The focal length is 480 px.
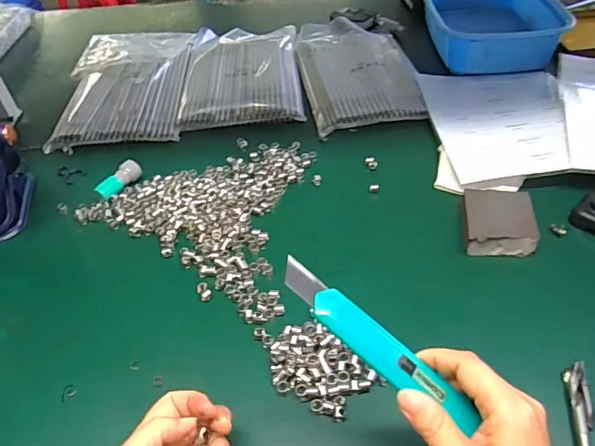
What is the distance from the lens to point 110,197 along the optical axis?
601mm

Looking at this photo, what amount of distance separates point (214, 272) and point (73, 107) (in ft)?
1.463

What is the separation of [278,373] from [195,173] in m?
0.320

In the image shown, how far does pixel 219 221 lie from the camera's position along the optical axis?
540mm

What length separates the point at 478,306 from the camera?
45.9 centimetres

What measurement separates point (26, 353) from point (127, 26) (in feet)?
2.787

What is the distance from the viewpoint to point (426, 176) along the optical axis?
0.590 metres

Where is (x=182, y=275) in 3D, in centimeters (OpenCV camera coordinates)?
(-11.9, 5.5, 50.1)

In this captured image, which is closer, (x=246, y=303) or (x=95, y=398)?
(x=95, y=398)

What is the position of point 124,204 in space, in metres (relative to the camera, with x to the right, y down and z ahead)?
(-0.208, -0.021, 0.590)

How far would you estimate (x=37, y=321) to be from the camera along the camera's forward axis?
1.567ft

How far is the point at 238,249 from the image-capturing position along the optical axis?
51.7 cm

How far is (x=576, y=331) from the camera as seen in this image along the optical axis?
0.417m

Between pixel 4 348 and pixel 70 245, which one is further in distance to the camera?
pixel 70 245

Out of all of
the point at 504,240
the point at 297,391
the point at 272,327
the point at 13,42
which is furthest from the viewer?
the point at 13,42

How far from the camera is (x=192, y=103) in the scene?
750 millimetres

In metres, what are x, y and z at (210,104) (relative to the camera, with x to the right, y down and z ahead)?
(-0.132, -0.180, 0.742)

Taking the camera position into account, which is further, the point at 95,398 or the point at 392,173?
the point at 392,173

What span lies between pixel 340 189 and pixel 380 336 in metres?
0.326

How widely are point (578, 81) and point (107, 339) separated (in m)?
0.738

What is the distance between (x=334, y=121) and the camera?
0.686 m

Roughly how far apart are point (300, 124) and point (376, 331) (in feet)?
1.538

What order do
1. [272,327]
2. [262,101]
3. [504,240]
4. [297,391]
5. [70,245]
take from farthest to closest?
[262,101], [70,245], [504,240], [272,327], [297,391]
